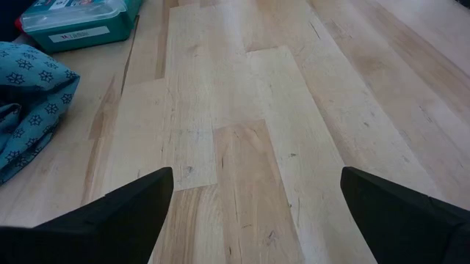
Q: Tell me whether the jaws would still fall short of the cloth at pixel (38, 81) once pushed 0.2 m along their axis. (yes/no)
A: No.
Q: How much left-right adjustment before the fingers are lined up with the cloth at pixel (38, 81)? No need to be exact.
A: Left 7 in.
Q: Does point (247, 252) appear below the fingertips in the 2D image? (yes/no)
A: Yes.
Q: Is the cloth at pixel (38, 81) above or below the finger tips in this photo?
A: Above.
